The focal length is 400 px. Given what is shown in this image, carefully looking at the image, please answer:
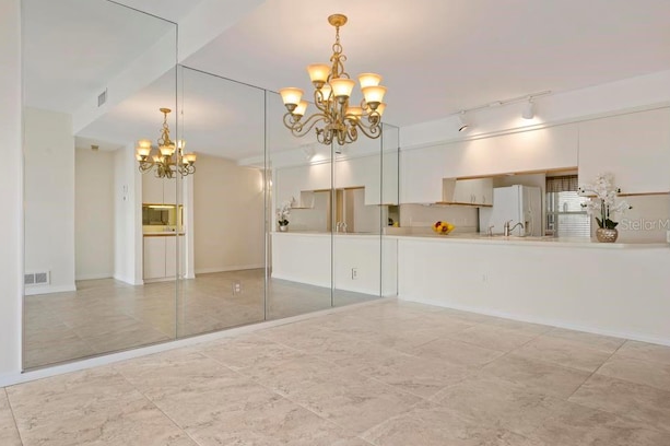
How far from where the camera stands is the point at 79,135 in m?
3.27

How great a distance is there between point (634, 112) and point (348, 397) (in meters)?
4.16

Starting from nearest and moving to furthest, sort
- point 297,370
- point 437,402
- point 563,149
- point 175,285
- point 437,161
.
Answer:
point 437,402, point 297,370, point 175,285, point 563,149, point 437,161

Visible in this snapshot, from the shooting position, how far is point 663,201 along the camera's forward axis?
535cm

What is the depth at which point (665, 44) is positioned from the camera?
336 centimetres

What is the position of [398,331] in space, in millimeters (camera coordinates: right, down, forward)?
(680, 1167, 4277)

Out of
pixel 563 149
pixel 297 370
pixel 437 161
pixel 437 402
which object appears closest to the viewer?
pixel 437 402

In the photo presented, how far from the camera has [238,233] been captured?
4.33 meters

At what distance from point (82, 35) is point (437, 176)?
15.0 ft

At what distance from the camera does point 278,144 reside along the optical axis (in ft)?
15.2

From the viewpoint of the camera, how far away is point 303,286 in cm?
513

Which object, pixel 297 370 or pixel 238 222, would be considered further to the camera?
pixel 238 222

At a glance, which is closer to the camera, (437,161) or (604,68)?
(604,68)

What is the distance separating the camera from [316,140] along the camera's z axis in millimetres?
5074

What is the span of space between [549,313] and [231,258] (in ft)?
11.9

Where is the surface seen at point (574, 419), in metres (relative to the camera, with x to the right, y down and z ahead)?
(1.43, 1.18, 2.39)

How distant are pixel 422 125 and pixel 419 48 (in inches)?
103

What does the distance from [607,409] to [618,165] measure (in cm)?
291

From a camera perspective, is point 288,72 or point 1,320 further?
point 288,72

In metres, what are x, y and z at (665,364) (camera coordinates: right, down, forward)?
(2.75, 1.18, 3.32)

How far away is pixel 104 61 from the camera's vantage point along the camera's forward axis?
341 cm

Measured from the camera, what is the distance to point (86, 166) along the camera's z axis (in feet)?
10.8

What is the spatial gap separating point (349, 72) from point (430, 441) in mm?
3303
